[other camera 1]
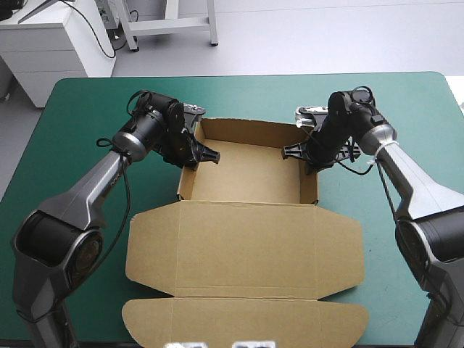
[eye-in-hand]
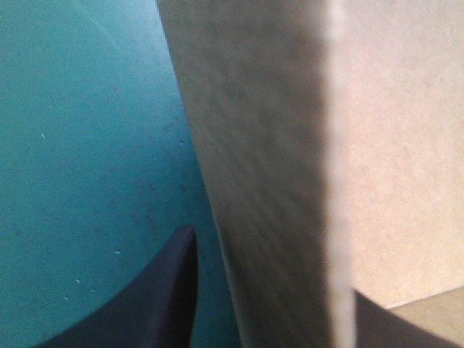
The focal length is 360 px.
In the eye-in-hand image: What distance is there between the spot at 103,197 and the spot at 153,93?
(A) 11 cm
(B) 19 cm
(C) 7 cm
C
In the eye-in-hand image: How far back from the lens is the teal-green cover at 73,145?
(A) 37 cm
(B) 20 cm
B
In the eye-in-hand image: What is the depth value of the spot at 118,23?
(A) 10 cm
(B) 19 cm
B
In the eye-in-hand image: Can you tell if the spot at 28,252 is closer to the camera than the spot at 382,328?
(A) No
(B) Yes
A
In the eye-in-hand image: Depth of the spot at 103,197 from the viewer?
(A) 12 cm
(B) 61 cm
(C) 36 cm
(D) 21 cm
D
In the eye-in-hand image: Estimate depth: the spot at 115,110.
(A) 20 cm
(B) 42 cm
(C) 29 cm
A
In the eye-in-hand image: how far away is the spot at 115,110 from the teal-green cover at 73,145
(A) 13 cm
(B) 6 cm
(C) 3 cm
C
